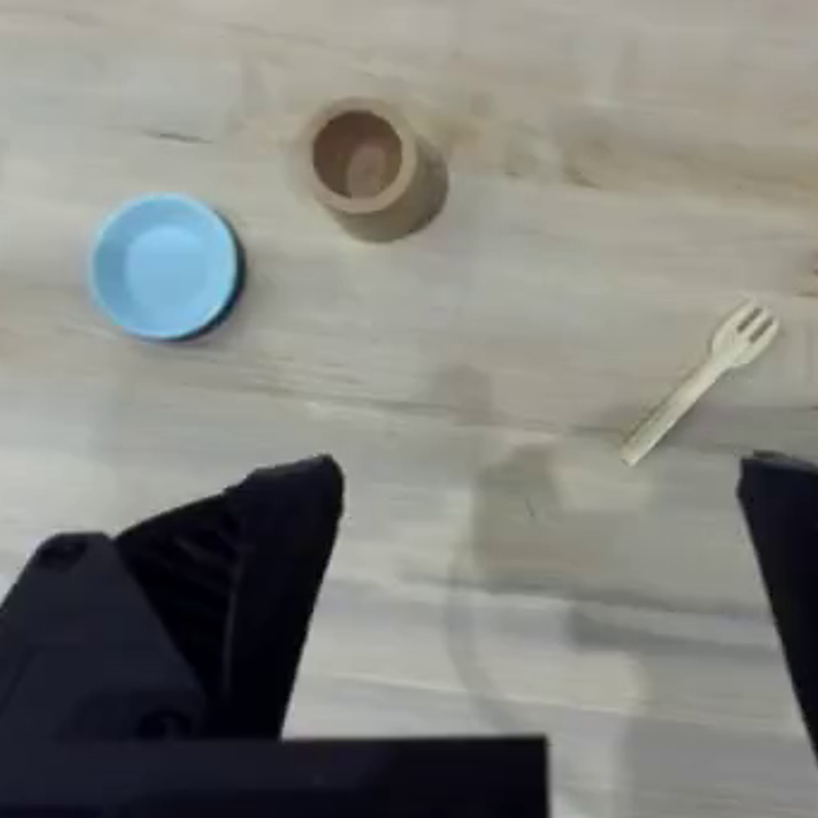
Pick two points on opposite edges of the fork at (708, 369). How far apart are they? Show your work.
True span ≈ 11.4 cm
Opposite edges: (620, 458), (769, 309)
Span in the image = sqrt((769 - 620)^2 + (458 - 309)^2) = 211 px
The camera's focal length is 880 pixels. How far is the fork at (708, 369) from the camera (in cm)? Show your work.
Distance from the camera = focal length * true span / span in the image = 880 * 11.4 / 211 = 47.5 cm
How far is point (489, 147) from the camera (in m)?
0.481
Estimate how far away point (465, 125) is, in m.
0.481
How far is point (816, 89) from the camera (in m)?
0.483
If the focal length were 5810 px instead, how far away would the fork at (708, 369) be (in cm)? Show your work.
Distance from the camera = focal length * true span / span in the image = 5810 * 11.4 / 211 = 313.9 cm
